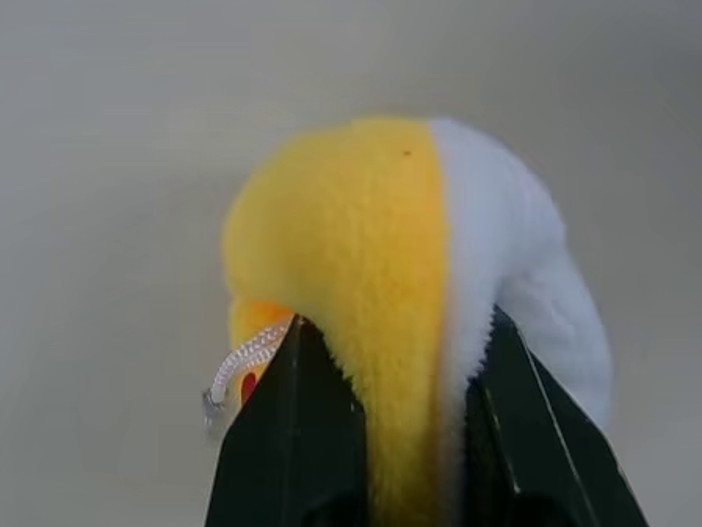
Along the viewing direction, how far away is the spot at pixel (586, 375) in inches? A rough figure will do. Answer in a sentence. The depth at the spot at pixel (586, 375) is 4 in.
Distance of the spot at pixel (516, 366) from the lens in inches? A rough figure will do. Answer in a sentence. Along the camera's viewing axis, the spot at pixel (516, 366) is 3 in out.
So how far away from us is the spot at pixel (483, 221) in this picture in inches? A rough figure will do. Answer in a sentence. The camera is separated from the spot at pixel (483, 221) by 3 in.
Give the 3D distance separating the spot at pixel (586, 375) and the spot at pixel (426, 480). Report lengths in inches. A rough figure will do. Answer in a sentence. The spot at pixel (426, 480) lies at a distance from the spot at pixel (586, 375) of about 2 in.
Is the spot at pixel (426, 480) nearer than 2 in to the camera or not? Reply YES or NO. NO.
